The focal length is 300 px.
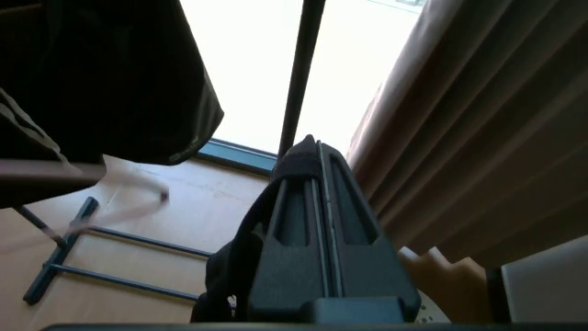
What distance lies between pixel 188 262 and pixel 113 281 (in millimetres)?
271

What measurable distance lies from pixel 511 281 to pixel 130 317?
1.460m

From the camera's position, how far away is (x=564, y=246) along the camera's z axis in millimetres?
1024

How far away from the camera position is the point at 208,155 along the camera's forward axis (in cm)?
137.5

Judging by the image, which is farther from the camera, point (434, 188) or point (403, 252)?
point (403, 252)

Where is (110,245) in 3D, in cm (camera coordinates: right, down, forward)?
(-72.8, 31.9, 117.2)

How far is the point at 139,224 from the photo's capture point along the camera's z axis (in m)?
1.231

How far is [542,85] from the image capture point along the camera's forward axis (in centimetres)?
57.5

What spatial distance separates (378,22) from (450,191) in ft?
1.723

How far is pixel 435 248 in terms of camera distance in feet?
4.458

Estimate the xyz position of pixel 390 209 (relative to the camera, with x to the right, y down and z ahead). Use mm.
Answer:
(317, 148, 994)

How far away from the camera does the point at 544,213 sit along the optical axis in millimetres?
923

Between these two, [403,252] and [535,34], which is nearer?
[535,34]

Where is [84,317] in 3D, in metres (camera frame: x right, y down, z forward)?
(-0.733, 0.533, 1.025)

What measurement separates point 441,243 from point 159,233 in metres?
1.167

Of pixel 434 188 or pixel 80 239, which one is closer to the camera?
pixel 434 188

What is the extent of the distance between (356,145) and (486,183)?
14.56 inches

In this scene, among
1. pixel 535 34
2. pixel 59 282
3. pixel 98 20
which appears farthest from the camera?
pixel 59 282

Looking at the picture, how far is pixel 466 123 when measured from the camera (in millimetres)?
665

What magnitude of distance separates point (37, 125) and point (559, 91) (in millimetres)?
891

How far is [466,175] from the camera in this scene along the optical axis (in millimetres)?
790

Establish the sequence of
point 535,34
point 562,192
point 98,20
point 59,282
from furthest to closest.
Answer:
1. point 59,282
2. point 562,192
3. point 535,34
4. point 98,20

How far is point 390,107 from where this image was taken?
68.5cm
